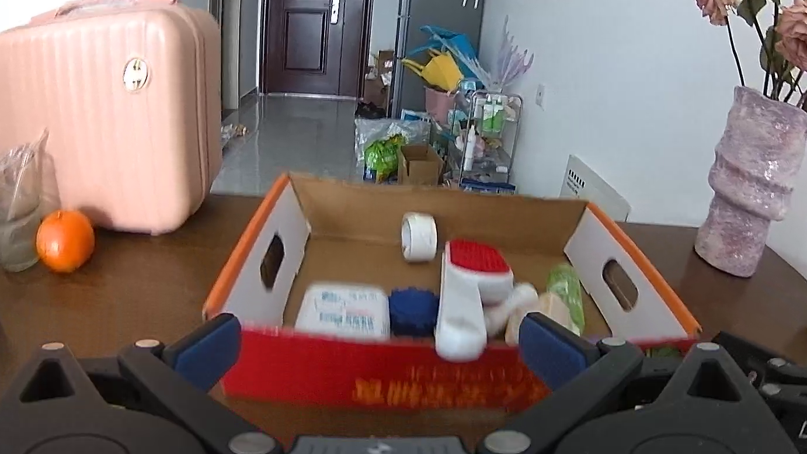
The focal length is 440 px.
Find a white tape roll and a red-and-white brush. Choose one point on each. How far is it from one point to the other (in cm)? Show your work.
White tape roll: at (419, 234), depth ≈ 40.6 cm
Red-and-white brush: at (469, 288), depth ≈ 28.3 cm
Offset in the image plane ≈ 3.7 cm
Depth offset = 40.6 − 28.3 = 12.3 cm
Distance = √(offset in the image plane² + depth offset²) = √(3.7² + 12.3²) = 12.8 cm
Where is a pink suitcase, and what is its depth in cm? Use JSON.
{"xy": [92, 113], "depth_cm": 34.6}
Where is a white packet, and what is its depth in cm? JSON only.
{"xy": [343, 309], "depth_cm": 28.5}
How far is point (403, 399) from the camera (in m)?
0.25
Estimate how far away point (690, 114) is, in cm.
80.2
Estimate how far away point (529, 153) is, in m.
1.79
